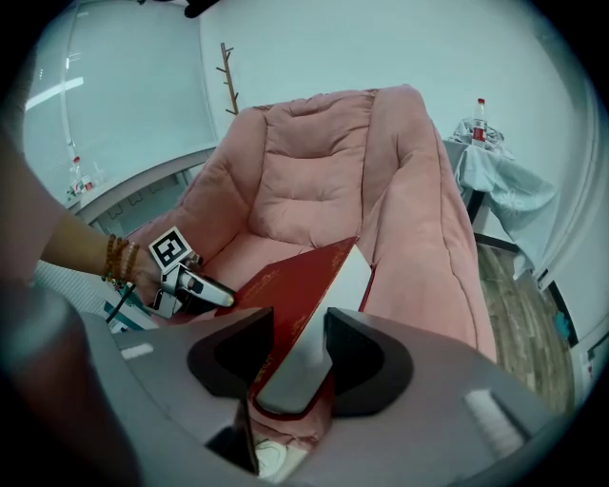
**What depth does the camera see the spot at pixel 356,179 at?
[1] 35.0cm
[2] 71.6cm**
[1] 35.0cm

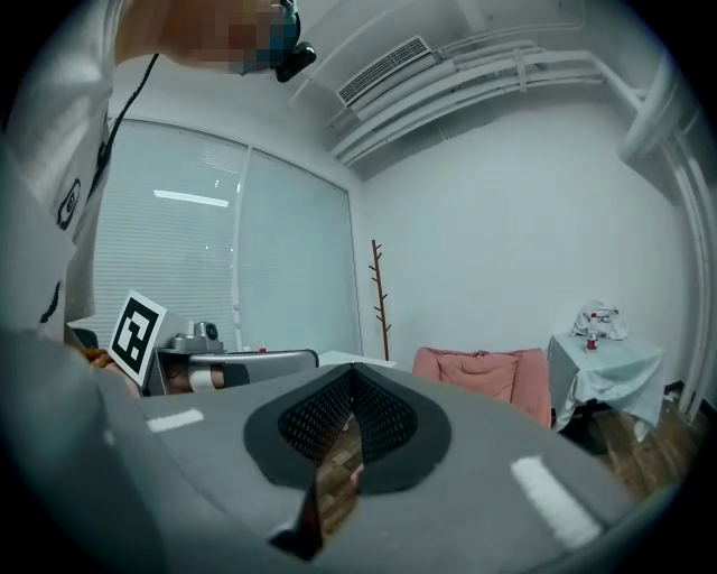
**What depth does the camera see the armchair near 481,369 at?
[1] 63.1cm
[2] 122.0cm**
[1] 63.1cm

